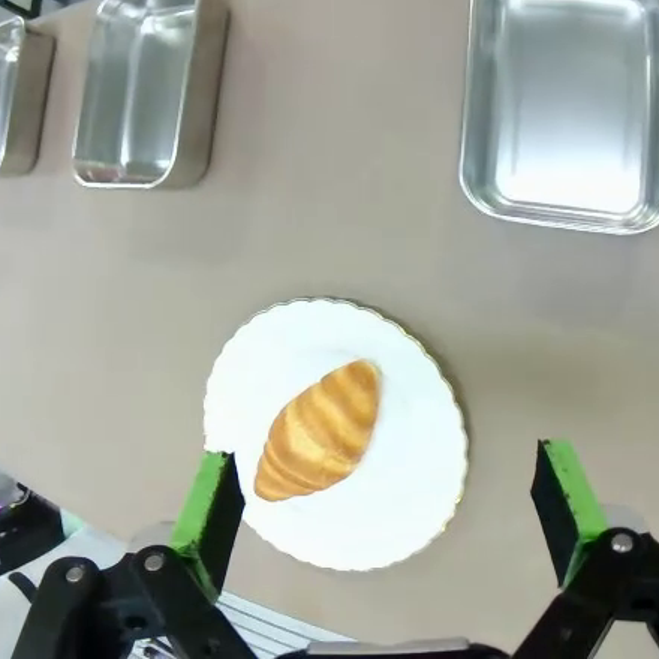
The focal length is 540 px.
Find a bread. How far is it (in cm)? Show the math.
Location: (318, 432)
Edges: (289, 402), (354, 468)
Size in the image = √((354 - 289)² + (468 - 402)²) = 93 px
Physical size ≈ 6.8 cm
Distance = focal length × physical size / size in the image = 540 × 6.8 / 93 = 39.5 cm
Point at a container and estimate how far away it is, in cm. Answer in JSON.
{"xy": [568, 107], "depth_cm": 32.8}
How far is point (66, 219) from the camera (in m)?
0.509
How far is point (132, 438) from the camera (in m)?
0.501
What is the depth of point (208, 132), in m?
0.421
